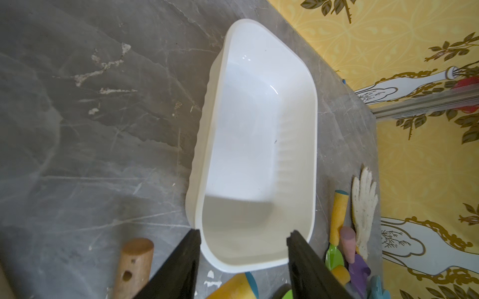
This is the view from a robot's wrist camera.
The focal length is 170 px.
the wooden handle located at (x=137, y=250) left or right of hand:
left
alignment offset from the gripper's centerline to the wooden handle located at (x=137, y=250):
left 3.1 in and down 1.4 in
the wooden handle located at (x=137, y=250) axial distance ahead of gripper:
0.7 in
